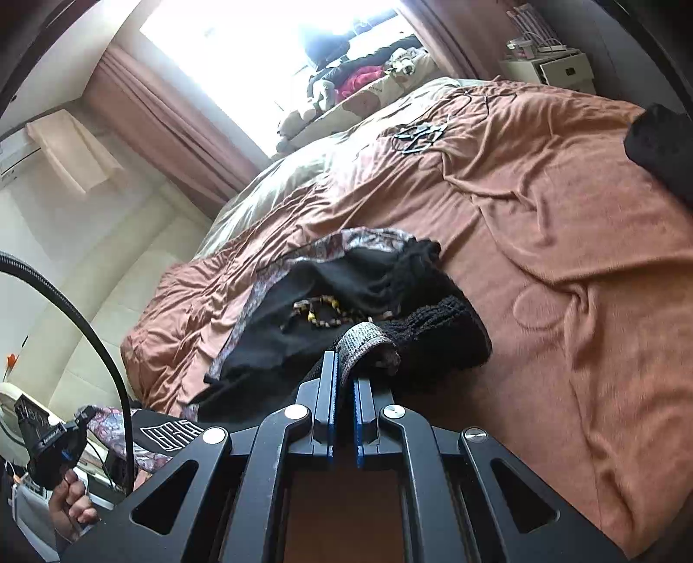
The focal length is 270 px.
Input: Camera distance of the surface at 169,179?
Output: About 144 centimetres from the camera.
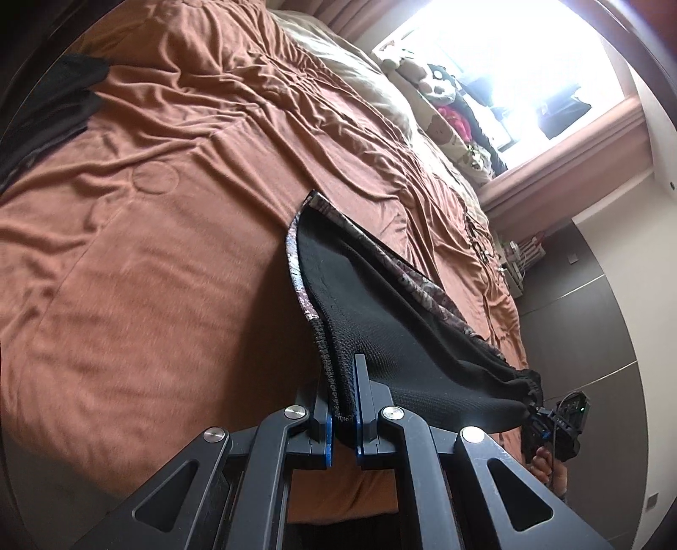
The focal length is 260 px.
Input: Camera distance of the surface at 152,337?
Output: About 15 centimetres from the camera.
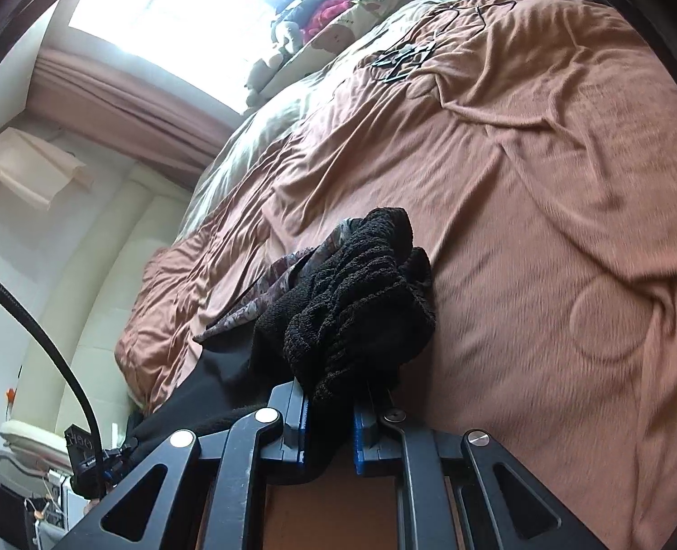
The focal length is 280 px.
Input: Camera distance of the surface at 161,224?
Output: About 131 centimetres from the camera.
